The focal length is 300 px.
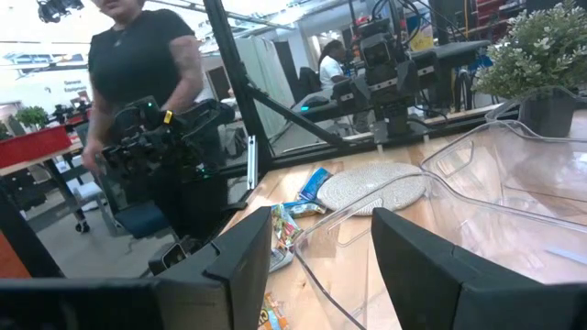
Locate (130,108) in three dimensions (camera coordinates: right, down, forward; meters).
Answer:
(-0.435, -0.155, 0.789)

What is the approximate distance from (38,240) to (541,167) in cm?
209.4

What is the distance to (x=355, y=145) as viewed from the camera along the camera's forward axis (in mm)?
763

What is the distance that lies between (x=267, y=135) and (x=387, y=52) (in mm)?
403

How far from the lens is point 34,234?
1.56 m

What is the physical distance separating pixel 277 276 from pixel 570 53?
1.807ft

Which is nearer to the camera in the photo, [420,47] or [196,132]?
[196,132]

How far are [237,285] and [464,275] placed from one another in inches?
1.87

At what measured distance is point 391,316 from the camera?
28.8 cm

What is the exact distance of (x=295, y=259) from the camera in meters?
0.42

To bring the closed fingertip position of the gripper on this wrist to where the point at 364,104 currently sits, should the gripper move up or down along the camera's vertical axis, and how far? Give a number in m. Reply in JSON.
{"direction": "up", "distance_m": 0.138}

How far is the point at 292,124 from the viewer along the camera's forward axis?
2.584ft

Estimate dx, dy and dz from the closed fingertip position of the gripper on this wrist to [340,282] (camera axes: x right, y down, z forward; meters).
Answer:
(0.045, 0.119, 0.245)

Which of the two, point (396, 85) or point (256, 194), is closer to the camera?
point (396, 85)

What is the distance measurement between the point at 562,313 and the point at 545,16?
0.63 m

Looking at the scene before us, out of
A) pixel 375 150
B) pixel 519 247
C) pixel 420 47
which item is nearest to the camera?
pixel 519 247

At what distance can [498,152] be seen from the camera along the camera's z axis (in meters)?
0.42

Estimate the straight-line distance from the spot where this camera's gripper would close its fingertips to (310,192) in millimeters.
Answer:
470

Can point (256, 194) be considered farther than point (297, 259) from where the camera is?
Yes

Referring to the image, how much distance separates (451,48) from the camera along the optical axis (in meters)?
1.12

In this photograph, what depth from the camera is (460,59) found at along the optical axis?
1062 mm

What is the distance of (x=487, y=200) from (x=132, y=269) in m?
2.48

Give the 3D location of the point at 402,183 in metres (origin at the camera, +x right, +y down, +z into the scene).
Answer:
(0.189, 0.030, 0.522)

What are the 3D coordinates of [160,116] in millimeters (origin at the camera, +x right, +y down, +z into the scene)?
(-369, -138, 823)

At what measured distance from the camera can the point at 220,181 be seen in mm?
913

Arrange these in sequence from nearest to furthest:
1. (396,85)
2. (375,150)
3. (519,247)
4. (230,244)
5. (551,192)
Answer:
(230,244) → (519,247) → (551,192) → (396,85) → (375,150)

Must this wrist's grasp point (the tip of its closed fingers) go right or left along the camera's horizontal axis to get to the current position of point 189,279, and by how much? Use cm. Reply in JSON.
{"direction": "left", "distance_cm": 3.1}
